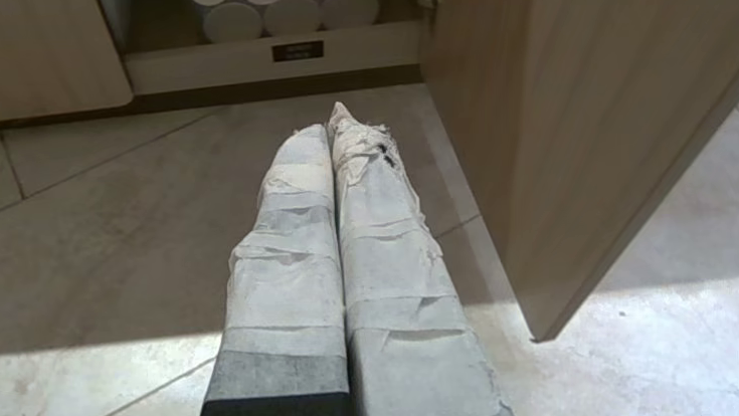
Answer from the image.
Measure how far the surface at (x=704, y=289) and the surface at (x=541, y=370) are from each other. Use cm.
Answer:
22.4 centimeters
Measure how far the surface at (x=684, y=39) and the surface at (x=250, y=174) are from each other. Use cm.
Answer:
58.6 centimeters
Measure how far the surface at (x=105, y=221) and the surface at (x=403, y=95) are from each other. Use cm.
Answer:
45.8 centimeters
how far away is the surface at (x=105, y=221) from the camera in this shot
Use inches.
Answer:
32.4 inches
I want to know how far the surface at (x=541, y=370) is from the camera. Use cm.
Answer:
75.1 centimeters
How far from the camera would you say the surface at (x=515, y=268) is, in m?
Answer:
0.728 meters
